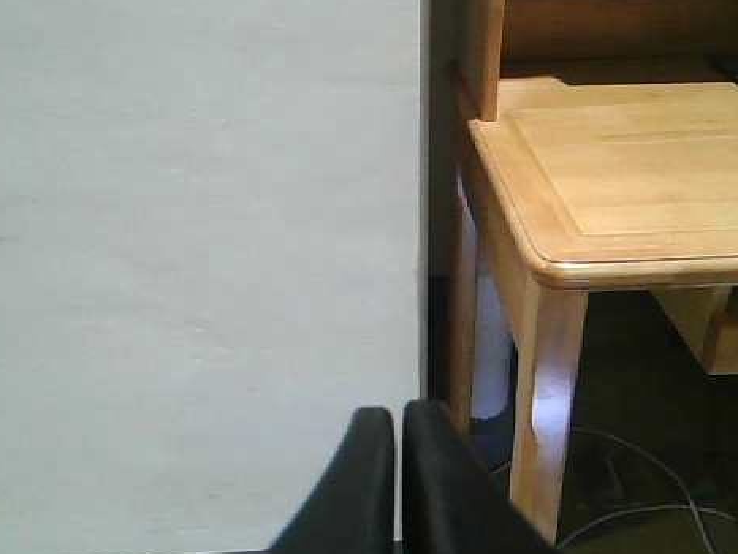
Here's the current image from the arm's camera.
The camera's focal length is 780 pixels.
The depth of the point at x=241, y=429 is 101 centimetres.
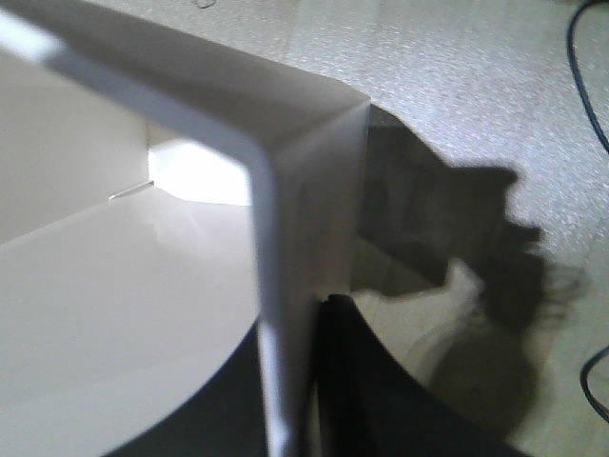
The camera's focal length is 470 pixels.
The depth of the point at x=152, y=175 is 57 centimetres.
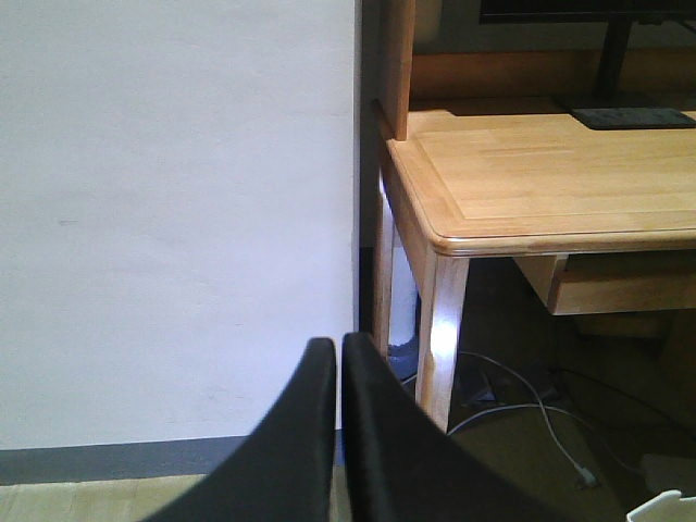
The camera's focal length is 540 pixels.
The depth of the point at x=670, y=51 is 99 centimetres.
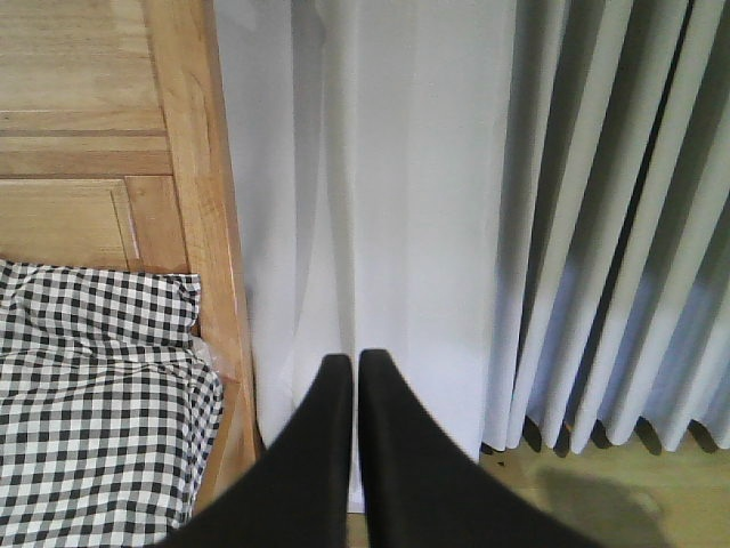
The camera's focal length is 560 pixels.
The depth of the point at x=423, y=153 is 84 centimetres.
